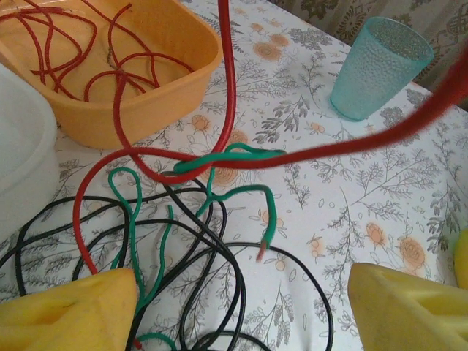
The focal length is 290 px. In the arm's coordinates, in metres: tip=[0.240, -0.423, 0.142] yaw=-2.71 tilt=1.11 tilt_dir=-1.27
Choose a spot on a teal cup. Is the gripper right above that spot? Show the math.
Teal cup: at (376, 69)
Going straight down, the gripper lands at: (196, 333)
Gap right in the picture: about 0.153 m
Gap up in the picture: about 0.228 m
Picture right, in the arm's axes = (cos(yaw), sin(yaw)) = (cos(-2.71), sin(-2.71)) = (-0.908, -0.418)
Picture up, in the arm's axes = (-sin(yaw), cos(yaw)) = (0.418, -0.908)
Move = gap right * picture right + gap up * picture up = 0.153 * (-0.908, -0.418) + 0.228 * (0.418, -0.908) = (-0.044, -0.271) m
New position = tip + move = (0.240, -0.423) + (-0.044, -0.271) = (0.196, -0.694) m
Length of the move = sqrt((-0.044)^2 + (-0.271)^2) = 0.275 m
Lined up (within 0.02 m)? 0.275 >= 0.02, so no
